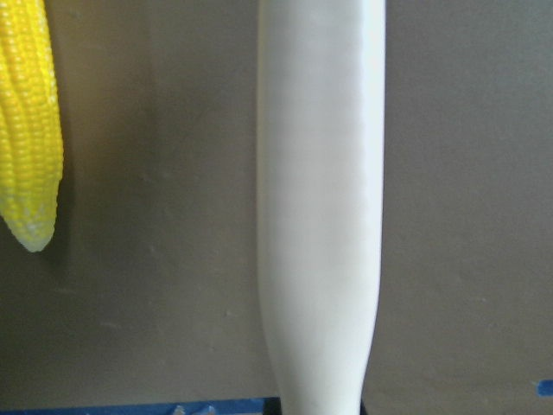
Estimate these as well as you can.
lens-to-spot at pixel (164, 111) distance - 0.219 m.
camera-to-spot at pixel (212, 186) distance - 0.224 m.
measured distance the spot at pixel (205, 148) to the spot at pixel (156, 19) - 0.071 m.
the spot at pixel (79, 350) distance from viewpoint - 0.248 m.
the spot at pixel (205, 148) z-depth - 0.220 m.
